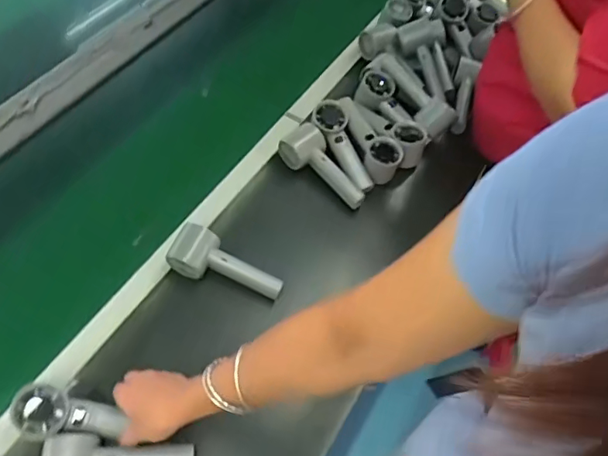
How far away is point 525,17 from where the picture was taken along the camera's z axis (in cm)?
68.2

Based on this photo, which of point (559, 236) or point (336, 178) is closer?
point (559, 236)

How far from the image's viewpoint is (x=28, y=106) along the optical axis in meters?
0.85

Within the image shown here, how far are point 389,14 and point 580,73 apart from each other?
0.49m

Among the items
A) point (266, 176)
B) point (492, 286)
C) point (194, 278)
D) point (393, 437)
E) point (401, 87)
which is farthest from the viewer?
point (393, 437)

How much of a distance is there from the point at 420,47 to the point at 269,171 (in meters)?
0.38

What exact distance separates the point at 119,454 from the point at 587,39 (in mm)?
696

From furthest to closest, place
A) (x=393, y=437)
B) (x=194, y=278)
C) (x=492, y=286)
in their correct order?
1. (x=393, y=437)
2. (x=194, y=278)
3. (x=492, y=286)

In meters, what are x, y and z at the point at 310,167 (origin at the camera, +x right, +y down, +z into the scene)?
(0.010, -0.095, 0.812)

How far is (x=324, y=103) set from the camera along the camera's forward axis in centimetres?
82.6

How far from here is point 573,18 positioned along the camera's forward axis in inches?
25.09

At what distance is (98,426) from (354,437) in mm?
752

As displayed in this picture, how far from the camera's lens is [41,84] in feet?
2.87

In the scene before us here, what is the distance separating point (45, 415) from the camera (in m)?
0.57

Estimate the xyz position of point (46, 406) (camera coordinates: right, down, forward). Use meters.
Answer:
(-0.287, 0.199, 0.574)

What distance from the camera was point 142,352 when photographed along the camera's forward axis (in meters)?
0.69

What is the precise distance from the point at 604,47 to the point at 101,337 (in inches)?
27.82

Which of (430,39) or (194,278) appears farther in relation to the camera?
(430,39)

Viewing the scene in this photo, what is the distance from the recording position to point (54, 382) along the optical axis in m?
0.64

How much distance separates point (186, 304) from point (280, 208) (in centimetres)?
20.9

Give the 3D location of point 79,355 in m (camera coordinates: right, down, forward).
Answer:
(-0.287, 0.163, 0.661)

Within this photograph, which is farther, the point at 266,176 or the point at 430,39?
the point at 430,39

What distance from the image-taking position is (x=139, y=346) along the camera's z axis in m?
0.69
